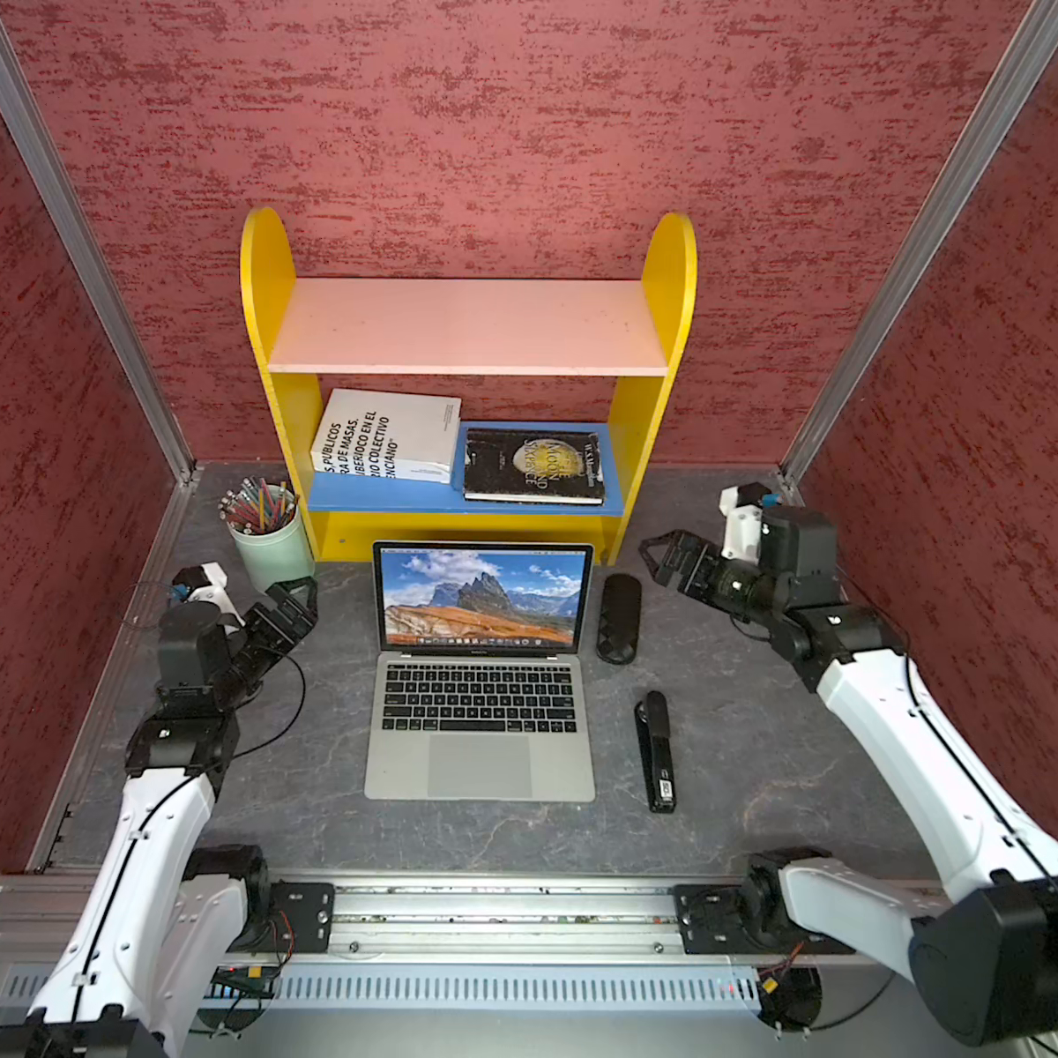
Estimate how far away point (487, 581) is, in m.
0.89
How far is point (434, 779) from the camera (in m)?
0.85
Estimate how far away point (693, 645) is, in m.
0.99
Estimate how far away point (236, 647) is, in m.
0.67
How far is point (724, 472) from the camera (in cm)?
123.2
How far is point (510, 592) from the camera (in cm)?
90.2
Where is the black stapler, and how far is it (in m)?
(661, 790), 0.821 m
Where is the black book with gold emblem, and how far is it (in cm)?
(533, 467), 100.9 cm
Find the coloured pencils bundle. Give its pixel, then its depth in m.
(258, 506), 0.968 m
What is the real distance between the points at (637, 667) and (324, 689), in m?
0.47
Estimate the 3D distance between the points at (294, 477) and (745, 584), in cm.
61.3
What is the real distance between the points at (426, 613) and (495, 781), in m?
0.25
